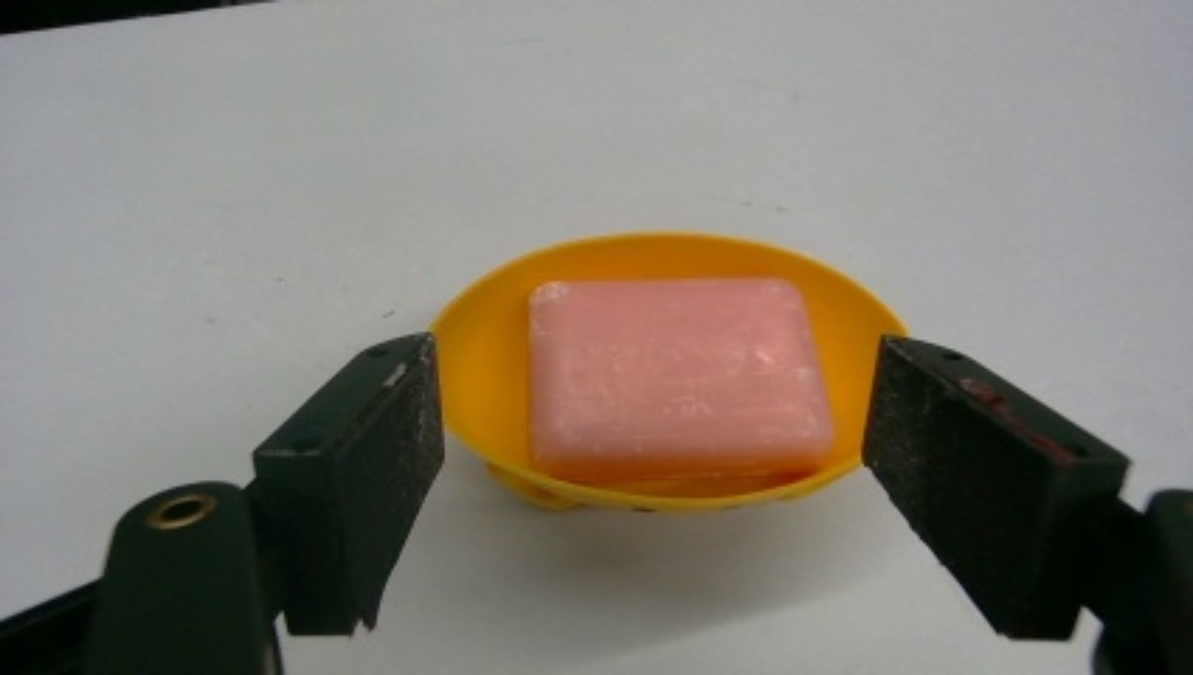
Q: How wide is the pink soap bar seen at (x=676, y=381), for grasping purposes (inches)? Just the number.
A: 2.0
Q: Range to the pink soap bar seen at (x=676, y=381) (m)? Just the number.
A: 0.152
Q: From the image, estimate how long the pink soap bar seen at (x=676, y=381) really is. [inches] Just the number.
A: 2.9
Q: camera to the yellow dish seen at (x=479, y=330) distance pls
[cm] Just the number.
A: 16.6
